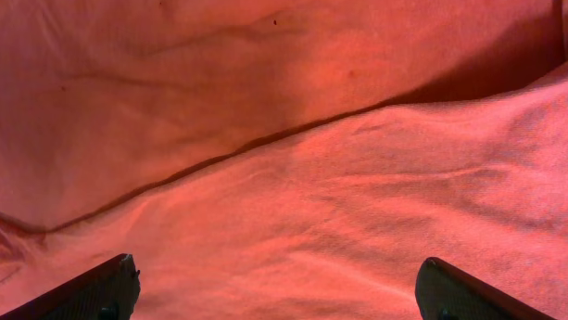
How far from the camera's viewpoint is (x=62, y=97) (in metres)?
0.232

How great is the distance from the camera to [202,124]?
0.671 feet

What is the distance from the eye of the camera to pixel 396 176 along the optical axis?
0.177 meters

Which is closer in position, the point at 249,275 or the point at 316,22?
the point at 316,22

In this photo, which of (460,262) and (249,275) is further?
(249,275)

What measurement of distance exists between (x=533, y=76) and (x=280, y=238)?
0.548 ft

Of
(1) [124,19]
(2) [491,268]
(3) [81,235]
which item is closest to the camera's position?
(2) [491,268]

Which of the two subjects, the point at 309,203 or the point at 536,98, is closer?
the point at 536,98

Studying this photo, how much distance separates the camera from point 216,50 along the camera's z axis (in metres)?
0.192

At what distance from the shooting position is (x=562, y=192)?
0.157m

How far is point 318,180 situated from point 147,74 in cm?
13.9

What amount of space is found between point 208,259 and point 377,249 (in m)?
0.121

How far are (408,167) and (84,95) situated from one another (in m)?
0.236

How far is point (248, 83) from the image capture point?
0.626ft

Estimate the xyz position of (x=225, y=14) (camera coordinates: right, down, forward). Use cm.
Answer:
(-3.7, -9.1, 18.7)

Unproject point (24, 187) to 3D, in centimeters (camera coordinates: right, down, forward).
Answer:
(-23.2, 2.5, 26.1)

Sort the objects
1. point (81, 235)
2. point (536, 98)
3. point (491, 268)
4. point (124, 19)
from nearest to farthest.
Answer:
point (536, 98), point (491, 268), point (124, 19), point (81, 235)

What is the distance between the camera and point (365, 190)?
0.599ft

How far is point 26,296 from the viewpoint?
0.936 ft

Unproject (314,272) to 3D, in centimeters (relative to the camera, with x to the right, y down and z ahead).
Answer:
(2.0, 7.5, 20.1)

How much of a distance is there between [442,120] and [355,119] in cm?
4.6

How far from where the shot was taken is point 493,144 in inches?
6.29

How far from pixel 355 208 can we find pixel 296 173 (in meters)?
0.042
